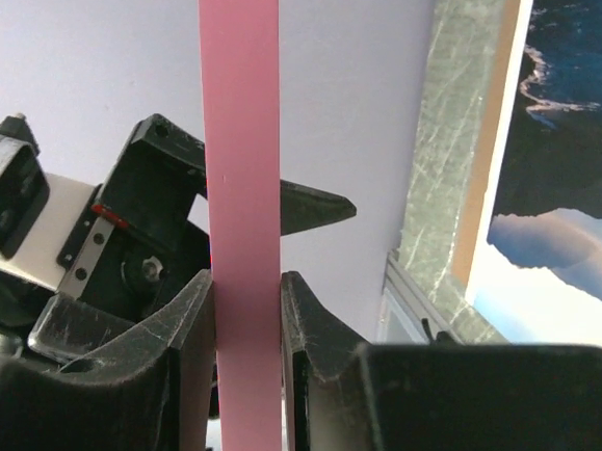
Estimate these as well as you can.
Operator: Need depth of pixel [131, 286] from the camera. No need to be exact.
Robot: 9 inches
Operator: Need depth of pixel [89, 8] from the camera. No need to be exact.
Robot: 21 inches
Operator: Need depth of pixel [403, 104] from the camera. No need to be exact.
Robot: 27 inches
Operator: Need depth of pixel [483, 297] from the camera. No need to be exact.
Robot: 22 inches
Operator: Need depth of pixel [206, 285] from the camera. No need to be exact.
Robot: 5 inches
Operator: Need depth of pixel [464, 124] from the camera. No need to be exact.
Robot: 23 inches
